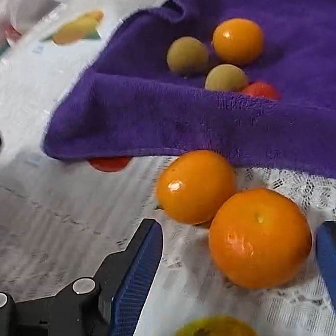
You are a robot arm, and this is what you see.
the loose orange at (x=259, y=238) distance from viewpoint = 10.4 cm
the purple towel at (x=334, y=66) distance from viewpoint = 17.9 cm
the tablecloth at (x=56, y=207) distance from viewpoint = 17.2 cm
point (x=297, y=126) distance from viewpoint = 12.5 cm
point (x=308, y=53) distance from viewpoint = 19.4 cm
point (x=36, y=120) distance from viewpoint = 22.9 cm
